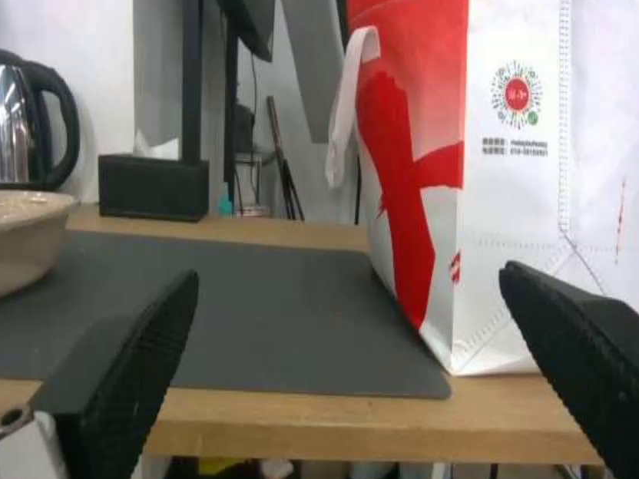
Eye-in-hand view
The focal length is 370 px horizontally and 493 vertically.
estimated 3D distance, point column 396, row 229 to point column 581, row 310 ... 287 millimeters.
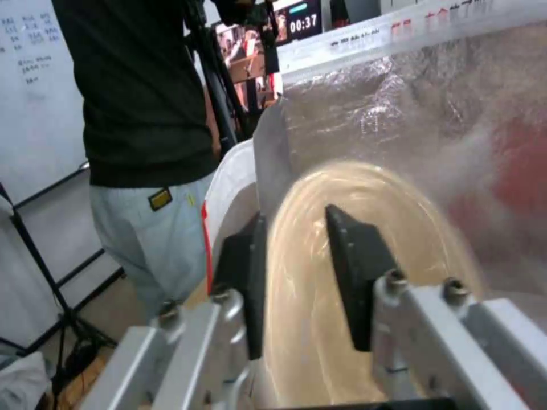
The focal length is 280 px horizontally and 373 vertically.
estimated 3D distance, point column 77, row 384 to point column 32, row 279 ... 891 millimeters.
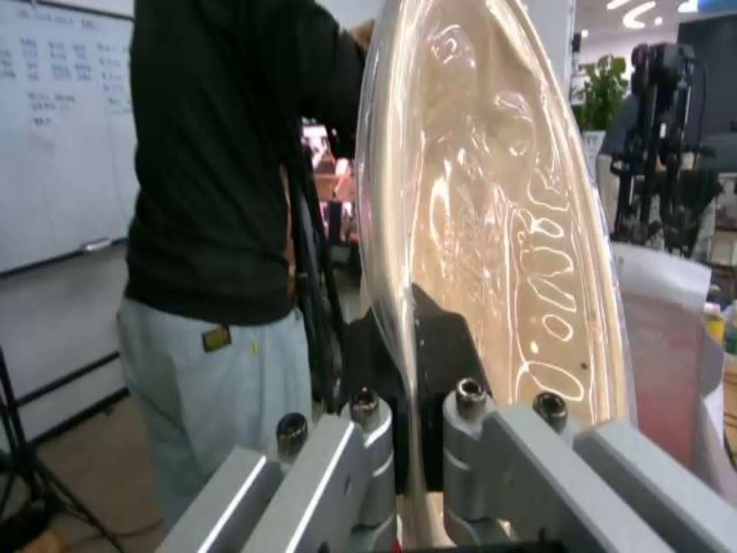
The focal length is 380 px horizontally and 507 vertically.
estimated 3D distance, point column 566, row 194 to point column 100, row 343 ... 2791 millimeters.
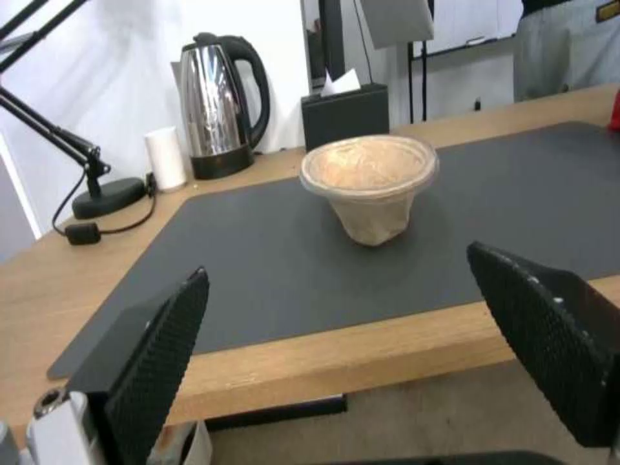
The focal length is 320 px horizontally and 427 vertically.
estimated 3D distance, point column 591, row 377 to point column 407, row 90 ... 3007 millimeters.
